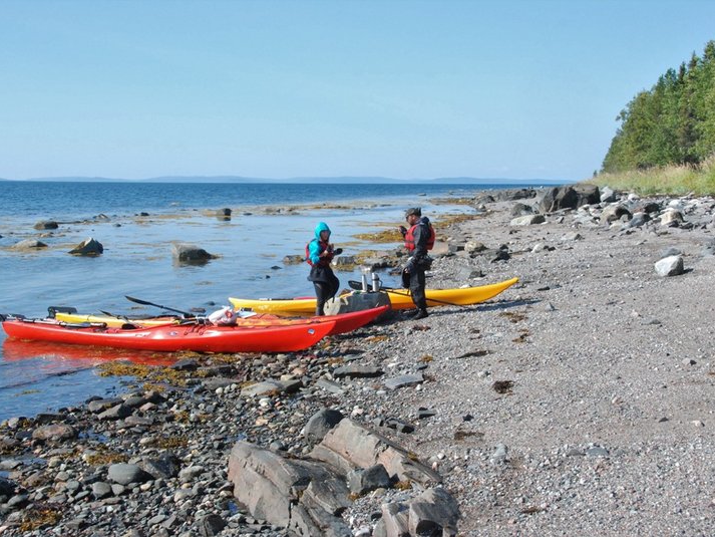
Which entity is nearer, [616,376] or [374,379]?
[616,376]

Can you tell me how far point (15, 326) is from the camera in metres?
14.5

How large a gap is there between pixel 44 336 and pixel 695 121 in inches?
1998

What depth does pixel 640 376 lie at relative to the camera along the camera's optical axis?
818cm

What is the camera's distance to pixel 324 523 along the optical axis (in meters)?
5.54

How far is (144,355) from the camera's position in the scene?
13.1 metres

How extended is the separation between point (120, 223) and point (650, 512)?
4867 centimetres

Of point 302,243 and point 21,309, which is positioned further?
point 302,243

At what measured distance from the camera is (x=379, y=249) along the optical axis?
2946 centimetres

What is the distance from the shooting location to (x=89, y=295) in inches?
798

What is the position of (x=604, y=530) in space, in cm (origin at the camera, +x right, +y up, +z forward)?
(182, -193, 494)

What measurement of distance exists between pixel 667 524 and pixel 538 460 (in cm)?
148

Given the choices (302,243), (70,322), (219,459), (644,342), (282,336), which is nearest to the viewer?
(219,459)

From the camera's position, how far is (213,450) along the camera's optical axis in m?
7.87

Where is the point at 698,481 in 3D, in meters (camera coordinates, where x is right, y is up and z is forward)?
(2.77, -1.73, 5.44)

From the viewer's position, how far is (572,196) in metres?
40.1

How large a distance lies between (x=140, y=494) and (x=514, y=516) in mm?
3720

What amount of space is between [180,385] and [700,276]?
10378 mm

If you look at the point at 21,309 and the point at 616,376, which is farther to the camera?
the point at 21,309

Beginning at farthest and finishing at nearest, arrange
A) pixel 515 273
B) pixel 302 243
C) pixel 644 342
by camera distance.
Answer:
pixel 302 243, pixel 515 273, pixel 644 342

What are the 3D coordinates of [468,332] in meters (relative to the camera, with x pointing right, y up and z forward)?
(1.98, -1.14, 11.97)

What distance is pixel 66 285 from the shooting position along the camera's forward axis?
871 inches

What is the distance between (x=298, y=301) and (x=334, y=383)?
5.60 metres
